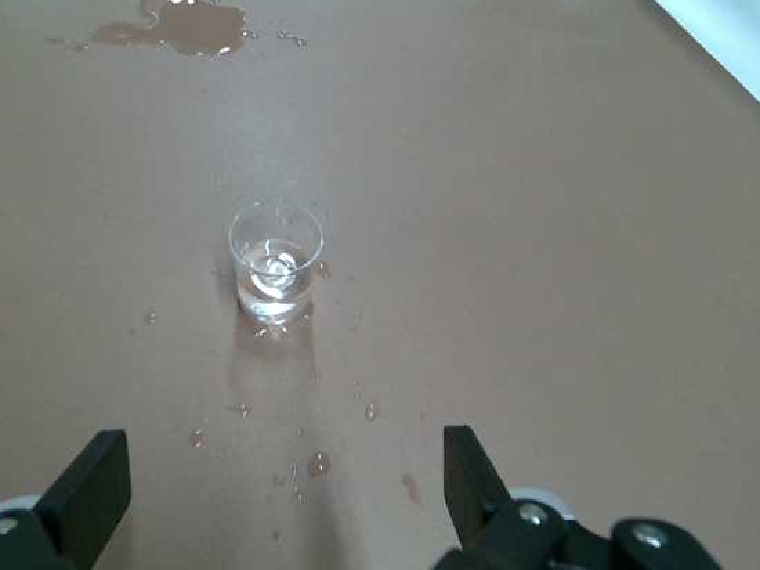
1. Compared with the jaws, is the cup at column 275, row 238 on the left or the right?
left
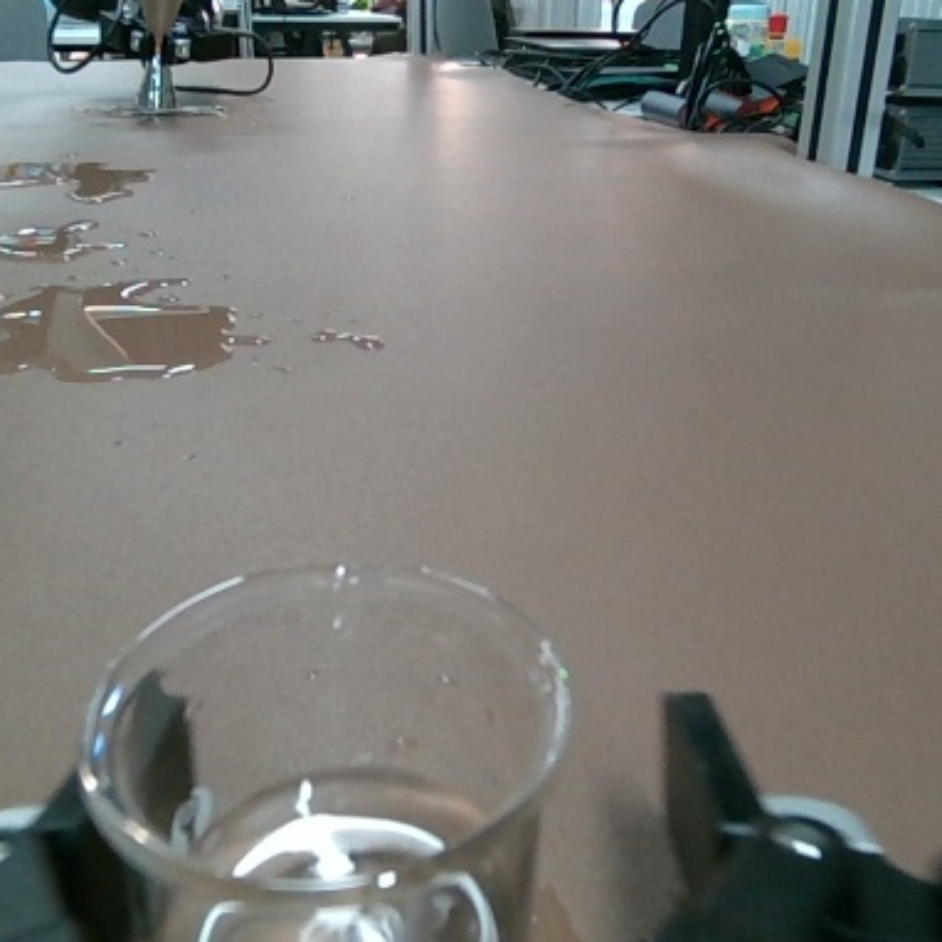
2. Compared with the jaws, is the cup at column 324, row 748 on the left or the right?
left
